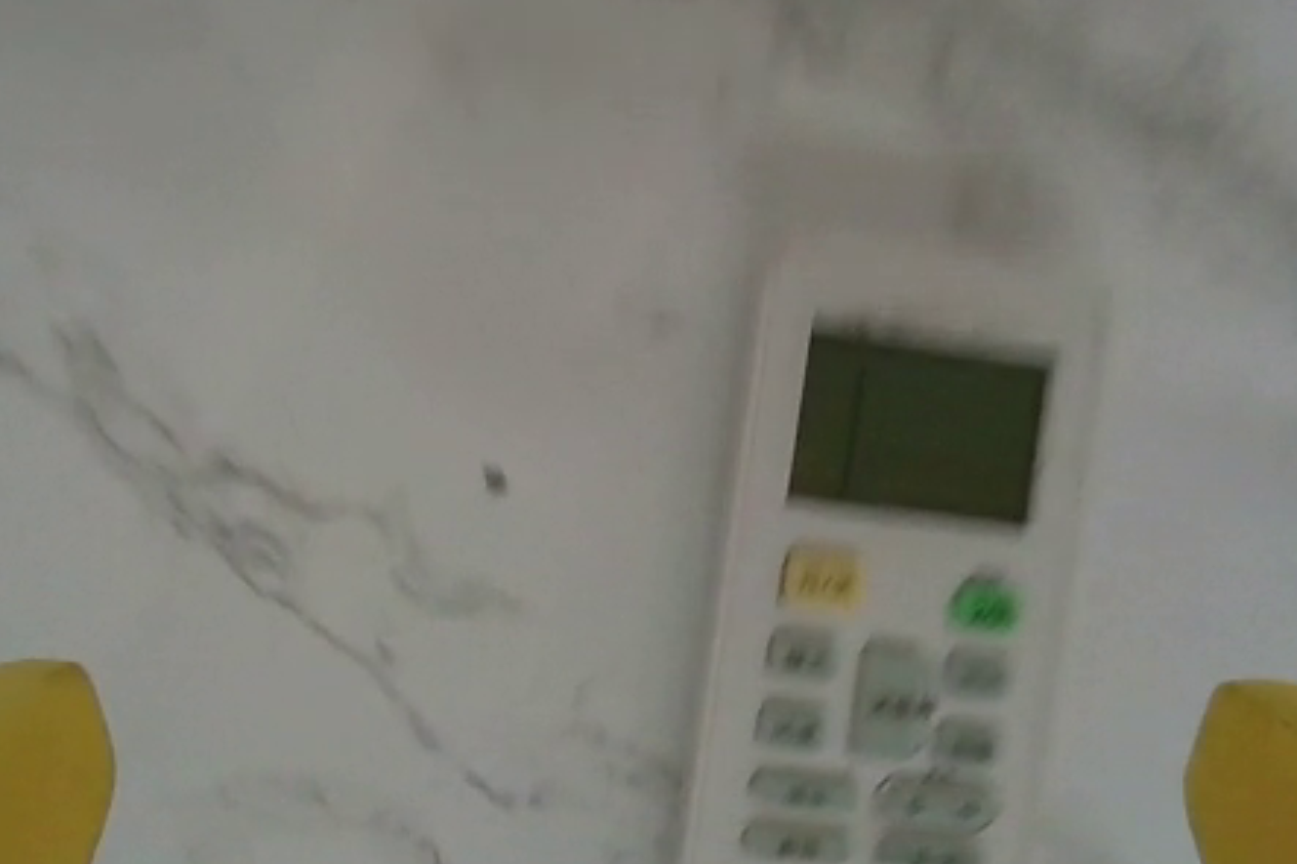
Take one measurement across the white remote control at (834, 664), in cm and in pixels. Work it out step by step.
Real size ≈ 5.3 cm
Edge pixels: (715, 647), (1051, 695)
Size in the image = √((1051 − 715)² + (695 − 647)²) = 339 px
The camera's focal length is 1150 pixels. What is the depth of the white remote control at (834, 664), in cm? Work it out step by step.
Distance from the camera = focal length × real size / size in the image = 1150 × 5.3 / 339 = 18.0 cm
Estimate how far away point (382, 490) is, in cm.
17.8
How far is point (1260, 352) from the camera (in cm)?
19.5
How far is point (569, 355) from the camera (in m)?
0.18
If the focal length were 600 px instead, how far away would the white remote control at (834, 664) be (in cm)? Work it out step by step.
Distance from the camera = focal length × real size / size in the image = 600 × 5.3 / 339 = 9.4 cm
